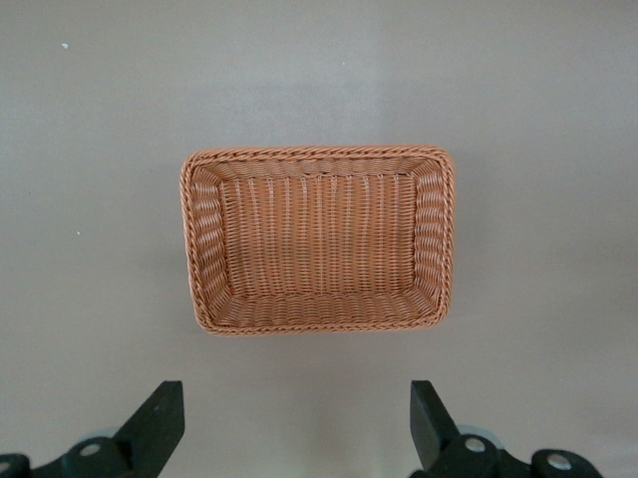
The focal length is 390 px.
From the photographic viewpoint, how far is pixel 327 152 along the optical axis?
1.556ft

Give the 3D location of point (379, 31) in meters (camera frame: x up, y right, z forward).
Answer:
(0.279, 0.075, 0.504)

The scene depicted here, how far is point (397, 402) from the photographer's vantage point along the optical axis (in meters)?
0.616

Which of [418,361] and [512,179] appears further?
[418,361]

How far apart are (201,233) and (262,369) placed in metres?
0.236

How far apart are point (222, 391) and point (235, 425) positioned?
0.207 ft

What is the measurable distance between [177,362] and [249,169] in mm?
316

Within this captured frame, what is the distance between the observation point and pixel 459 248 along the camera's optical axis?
570 millimetres

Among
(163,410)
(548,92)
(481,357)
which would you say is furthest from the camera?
(481,357)

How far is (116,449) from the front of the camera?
0.105 m

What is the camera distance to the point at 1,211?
1.728ft

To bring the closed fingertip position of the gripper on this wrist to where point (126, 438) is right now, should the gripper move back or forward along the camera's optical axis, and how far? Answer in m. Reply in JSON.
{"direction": "back", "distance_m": 0.050}

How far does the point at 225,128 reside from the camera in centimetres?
52.0

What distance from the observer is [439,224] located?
1.681 ft

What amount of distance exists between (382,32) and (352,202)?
8.92 inches

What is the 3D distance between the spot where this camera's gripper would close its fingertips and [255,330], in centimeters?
36.4

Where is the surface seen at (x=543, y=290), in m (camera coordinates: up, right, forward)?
(-0.072, 0.341, 0.590)

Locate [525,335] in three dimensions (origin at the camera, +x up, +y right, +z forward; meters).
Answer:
(-0.144, 0.320, 0.603)

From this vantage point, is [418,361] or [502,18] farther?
[418,361]

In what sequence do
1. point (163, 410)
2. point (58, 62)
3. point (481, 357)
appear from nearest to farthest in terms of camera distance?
1. point (163, 410)
2. point (58, 62)
3. point (481, 357)

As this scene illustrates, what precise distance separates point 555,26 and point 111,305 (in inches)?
28.76

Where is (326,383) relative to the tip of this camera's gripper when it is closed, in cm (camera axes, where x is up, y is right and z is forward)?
(-15.8, 1.7, 43.9)

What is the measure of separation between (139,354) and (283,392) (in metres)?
0.227

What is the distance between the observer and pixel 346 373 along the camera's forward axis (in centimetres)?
60.1

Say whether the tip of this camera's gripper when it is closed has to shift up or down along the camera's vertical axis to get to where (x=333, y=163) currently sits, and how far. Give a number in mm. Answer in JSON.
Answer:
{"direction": "up", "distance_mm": 164}

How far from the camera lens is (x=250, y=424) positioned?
61.1cm
